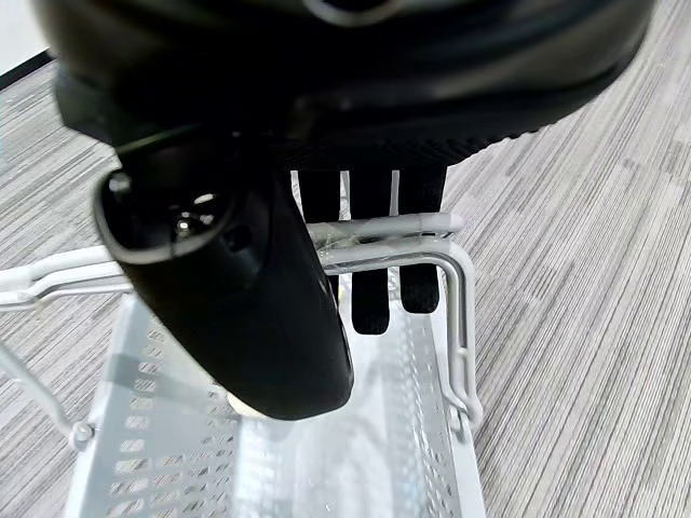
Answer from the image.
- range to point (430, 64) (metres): 0.04
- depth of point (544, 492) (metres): 0.49
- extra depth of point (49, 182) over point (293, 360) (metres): 1.05
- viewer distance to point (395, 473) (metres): 0.33
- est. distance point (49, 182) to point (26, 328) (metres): 0.61
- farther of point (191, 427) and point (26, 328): point (26, 328)
